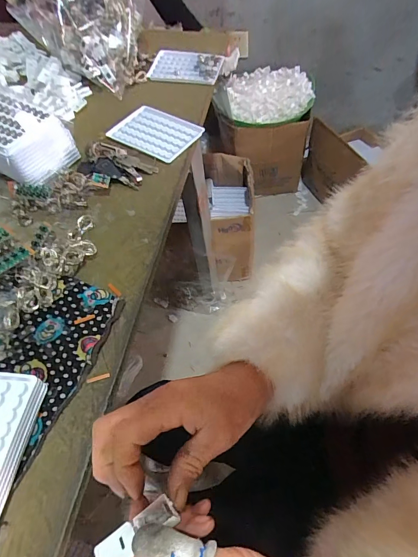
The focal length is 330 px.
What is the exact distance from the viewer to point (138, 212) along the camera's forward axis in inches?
18.07

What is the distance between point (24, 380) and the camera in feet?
0.998

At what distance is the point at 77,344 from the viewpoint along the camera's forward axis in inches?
13.68

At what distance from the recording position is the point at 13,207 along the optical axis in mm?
483

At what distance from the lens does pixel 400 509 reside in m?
0.205

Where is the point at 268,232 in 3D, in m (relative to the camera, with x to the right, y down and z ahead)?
(0.242, -0.178, 1.343)

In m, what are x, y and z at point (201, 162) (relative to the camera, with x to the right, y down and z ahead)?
(-0.018, -0.371, 1.127)

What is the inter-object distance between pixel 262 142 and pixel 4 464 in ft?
3.898

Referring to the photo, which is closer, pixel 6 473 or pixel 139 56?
pixel 6 473

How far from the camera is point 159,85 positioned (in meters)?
0.645

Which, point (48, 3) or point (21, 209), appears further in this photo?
point (48, 3)

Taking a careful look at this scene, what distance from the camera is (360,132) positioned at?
140.0 cm

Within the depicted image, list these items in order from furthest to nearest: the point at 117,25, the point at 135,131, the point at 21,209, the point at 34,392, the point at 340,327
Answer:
the point at 117,25, the point at 135,131, the point at 21,209, the point at 34,392, the point at 340,327

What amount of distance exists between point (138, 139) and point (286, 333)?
0.409 metres

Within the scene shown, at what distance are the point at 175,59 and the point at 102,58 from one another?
0.427ft

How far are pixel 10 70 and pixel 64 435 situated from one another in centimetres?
69.5

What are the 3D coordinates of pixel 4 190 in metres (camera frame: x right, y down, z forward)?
(-0.290, -0.123, 0.517)

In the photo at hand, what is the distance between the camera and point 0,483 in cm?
26.7

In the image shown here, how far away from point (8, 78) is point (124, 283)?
0.540 metres

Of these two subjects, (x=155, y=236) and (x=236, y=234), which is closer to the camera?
(x=155, y=236)

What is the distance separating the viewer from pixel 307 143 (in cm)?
129.2

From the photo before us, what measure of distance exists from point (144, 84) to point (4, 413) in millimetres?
583

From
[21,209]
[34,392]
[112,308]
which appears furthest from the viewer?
[21,209]
